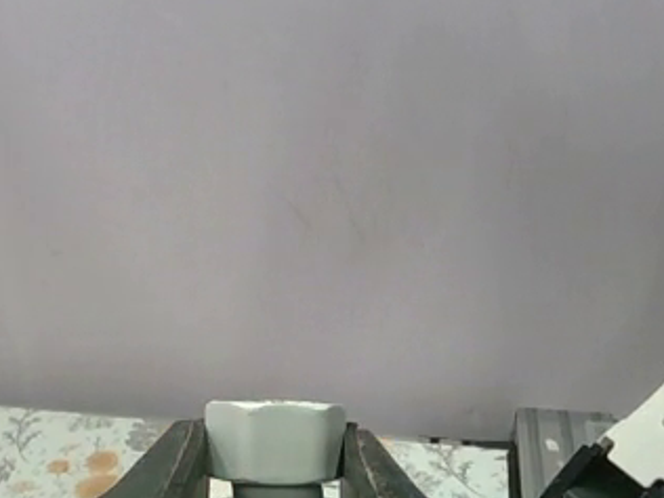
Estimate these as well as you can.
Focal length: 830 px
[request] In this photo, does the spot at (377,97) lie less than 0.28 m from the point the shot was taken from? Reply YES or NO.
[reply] NO
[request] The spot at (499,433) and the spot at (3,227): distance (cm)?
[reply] 52 cm
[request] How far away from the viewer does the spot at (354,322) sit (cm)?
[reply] 77 cm
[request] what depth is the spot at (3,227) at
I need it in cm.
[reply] 78 cm
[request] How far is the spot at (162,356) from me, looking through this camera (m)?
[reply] 0.81 m
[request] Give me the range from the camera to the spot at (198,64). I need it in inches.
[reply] 27 in
